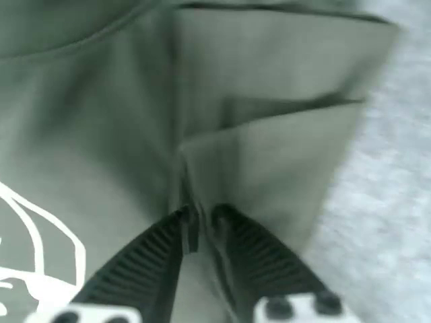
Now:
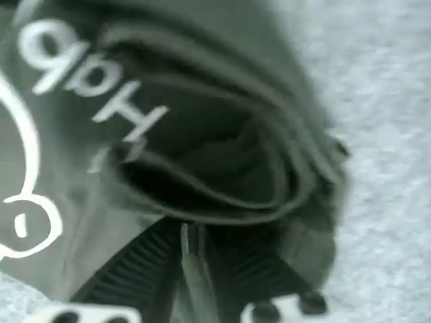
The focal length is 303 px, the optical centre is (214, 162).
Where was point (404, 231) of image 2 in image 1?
[428, 251]
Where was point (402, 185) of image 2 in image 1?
[401, 209]
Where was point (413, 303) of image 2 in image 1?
out of view
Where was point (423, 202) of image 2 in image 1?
out of view
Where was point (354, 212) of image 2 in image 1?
[363, 247]
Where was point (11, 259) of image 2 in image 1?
out of view
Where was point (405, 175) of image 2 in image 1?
[399, 199]
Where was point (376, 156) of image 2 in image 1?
[358, 190]
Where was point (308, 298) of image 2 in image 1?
on the gripper
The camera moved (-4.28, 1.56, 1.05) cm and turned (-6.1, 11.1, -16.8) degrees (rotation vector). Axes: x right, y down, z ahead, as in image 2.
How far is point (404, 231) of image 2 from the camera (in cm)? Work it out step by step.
Match in image 1: (428, 251)
Lens distortion: small
With the camera's turn undone = (428, 251) rotated by (6.1, -11.1, 16.8) degrees = (321, 253)
Disparity in x = 321 − 404 = -83 px
Pixels from centre = 321 − 214 = 107 px
Depth = (focal length × move right − pixels from centre × move ahead) / disparity = (303 × (-4.28) − 107 × 1.05) / (-83) = (-1296.84 − 112.35) / (-83) = -1409.19 / (-83) = 17.0 cm
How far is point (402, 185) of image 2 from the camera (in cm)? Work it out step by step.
Match in image 1: (401, 209)
Lens distortion: small
With the camera's turn undone = (401, 209) rotated by (6.1, -11.1, 16.8) degrees = (312, 213)
Disparity in x = 312 − 402 = -90 px
Pixels from centre = 312 − 214 = 98 px
Depth = (focal length × move right − pixels from centre × move ahead) / disparity = (303 × (-4.28) − 98 × 1.05) / (-90) = (-1296.84 − 102.9) / (-90) = -1399.74 / (-90) = 15.6 cm
